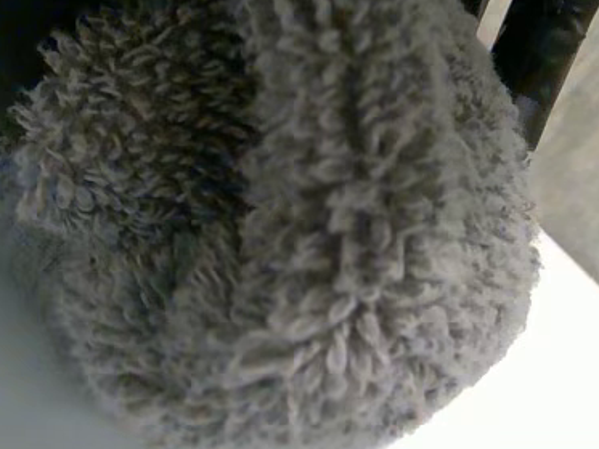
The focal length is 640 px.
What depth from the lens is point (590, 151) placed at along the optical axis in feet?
1.966

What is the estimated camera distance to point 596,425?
269 millimetres

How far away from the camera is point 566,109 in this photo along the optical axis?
1.999ft

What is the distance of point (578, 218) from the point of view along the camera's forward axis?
60.6cm

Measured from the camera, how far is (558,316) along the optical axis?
14.86 inches

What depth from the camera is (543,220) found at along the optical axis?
62.1cm

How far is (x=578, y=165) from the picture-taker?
0.605 meters

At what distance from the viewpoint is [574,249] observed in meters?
0.608
